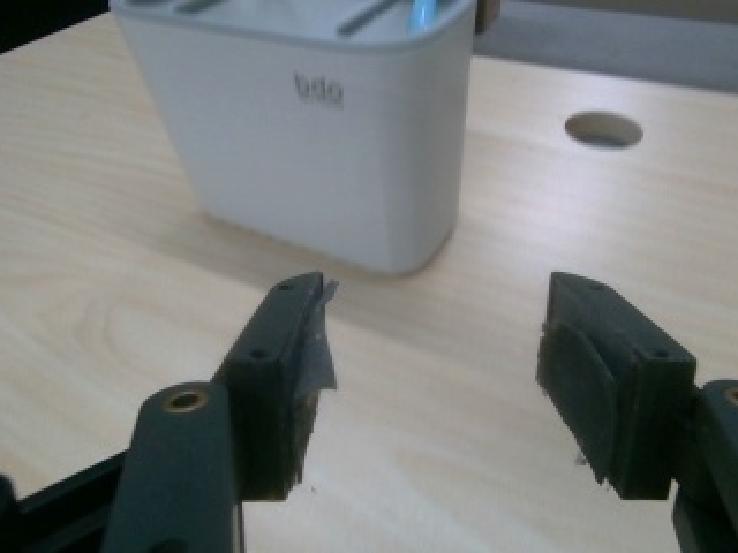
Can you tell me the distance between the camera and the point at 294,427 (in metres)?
0.076

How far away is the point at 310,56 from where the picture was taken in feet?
0.592

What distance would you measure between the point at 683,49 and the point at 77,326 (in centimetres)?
229.2

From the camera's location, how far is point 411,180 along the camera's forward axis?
0.679ft

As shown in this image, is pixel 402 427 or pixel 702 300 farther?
pixel 702 300

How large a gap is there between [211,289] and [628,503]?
0.200 meters

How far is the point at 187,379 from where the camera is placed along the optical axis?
21.5 centimetres

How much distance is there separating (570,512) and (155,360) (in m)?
0.177

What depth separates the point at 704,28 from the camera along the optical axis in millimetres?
1974

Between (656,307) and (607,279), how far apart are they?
0.081 feet

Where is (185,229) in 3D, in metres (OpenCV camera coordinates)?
(-0.103, -0.027, 0.286)

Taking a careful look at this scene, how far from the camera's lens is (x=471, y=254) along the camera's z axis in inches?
10.03

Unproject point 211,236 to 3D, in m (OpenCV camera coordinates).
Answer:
(-0.087, -0.022, 0.280)

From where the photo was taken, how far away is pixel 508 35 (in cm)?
206.1

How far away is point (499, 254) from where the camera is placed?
25.3cm

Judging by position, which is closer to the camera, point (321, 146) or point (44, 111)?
point (321, 146)

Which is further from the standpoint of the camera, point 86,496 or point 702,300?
point 702,300

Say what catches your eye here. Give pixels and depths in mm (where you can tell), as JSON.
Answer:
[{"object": "holder", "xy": [307, 127], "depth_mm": 207}, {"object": "brush handle", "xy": [427, 12]}]
